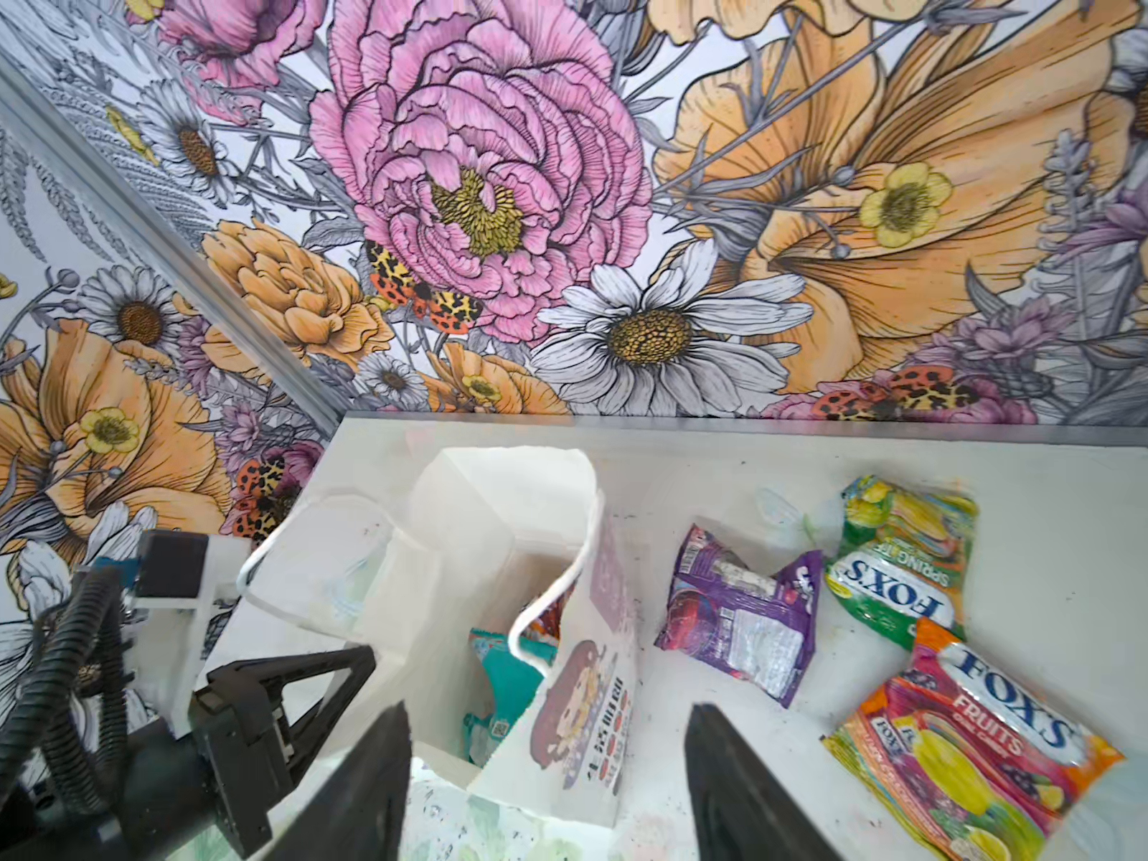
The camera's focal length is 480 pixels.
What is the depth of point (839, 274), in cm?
44.3
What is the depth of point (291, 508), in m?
0.884
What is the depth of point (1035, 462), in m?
0.478
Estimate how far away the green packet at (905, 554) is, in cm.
41.2
